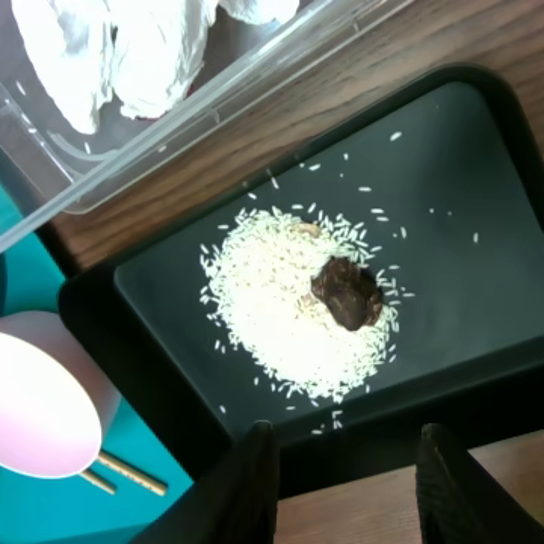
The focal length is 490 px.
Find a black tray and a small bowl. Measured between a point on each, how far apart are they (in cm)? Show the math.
Black tray: at (508, 369), depth ≈ 28.9 cm
Small bowl: at (21, 390), depth ≈ 30.4 cm
Difference across the image ≈ 29.9 cm
Depth difference = 30.4 - 28.9 = 1.5 cm
Distance = √(difference across the image² + depth difference²) = √(29.9² + 1.5²) = 29.9 cm
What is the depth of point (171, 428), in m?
0.32
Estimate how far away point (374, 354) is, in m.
0.30
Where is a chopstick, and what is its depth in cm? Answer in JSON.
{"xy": [156, 485], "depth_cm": 38.7}
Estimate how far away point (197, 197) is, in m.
0.28
